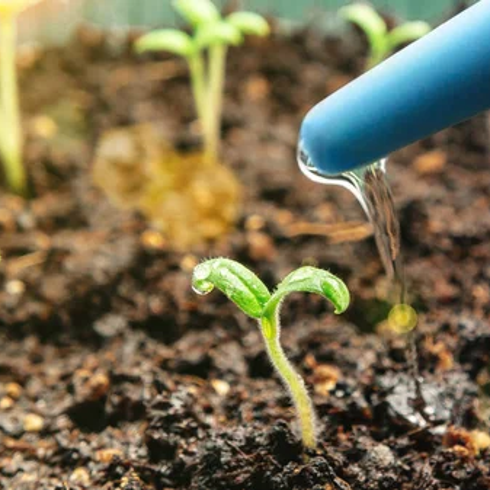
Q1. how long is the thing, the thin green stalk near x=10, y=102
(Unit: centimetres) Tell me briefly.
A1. The estimated length of the thin green stalk near x=10, y=102 is 5.1 centimetres.

